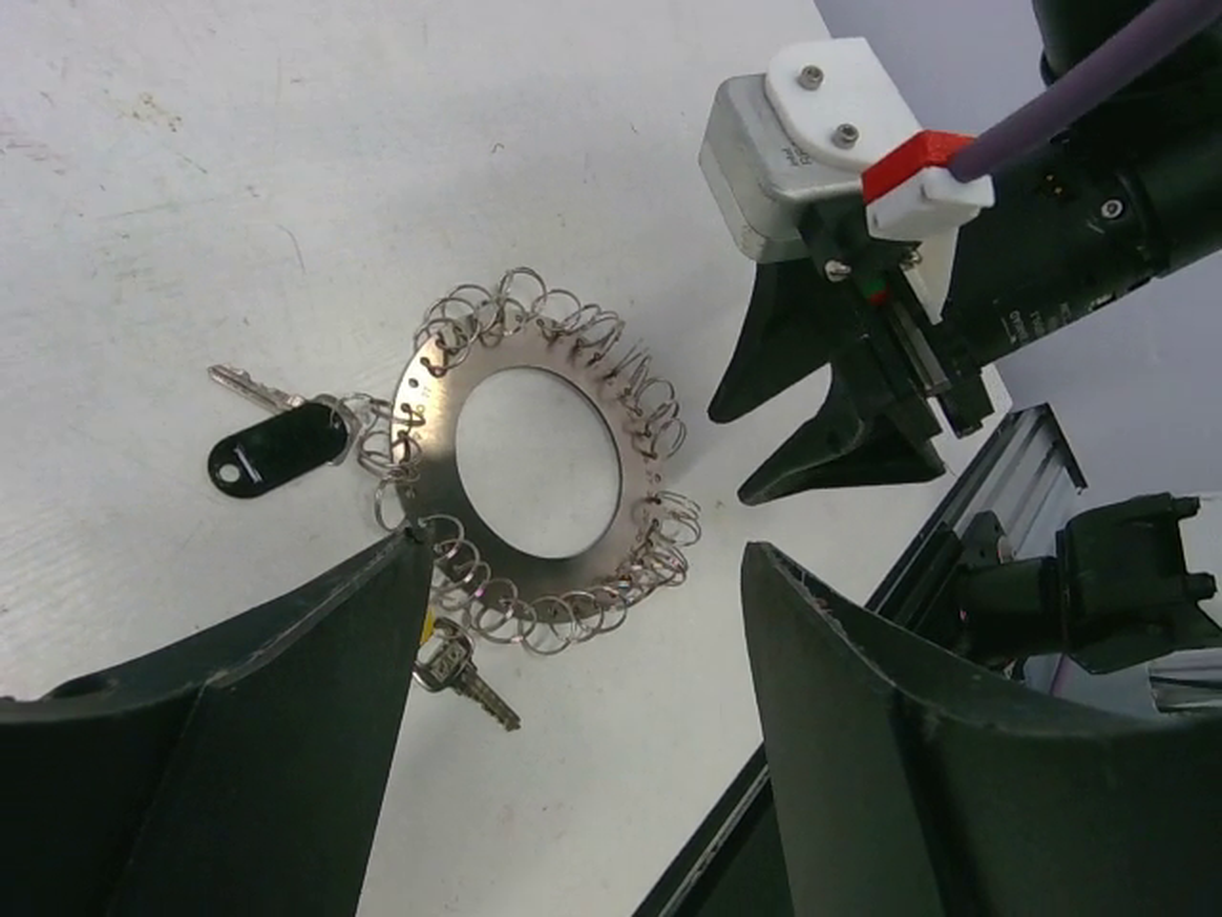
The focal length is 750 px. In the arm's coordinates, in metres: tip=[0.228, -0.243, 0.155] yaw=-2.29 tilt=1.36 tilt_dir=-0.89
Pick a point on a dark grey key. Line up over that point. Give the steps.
Dark grey key: pixel (277, 449)
Going straight down, the gripper lands at: (330, 646)
Offset right in the picture ≈ -0.030 m
Offset up in the picture ≈ 0.062 m
Picture right, in the arm's axes = (cos(yaw), sin(yaw)) = (cos(-2.29), sin(-2.29)) = (-0.659, -0.752)
Picture up, in the arm's axes = (-sin(yaw), cos(yaw)) = (0.752, -0.659)
Move = offset right × picture right + offset up × picture up = -0.030 × (-0.659, -0.752) + 0.062 × (0.752, -0.659) = (0.066, -0.018) m
New position = tip + move = (0.228, -0.243) + (0.066, -0.018) = (0.294, -0.261) m
Distance to move = √(0.066² + (-0.018)²) = 0.068 m
Already lined up (within 0.02 m)? 0.068 ≥ 0.02, so no
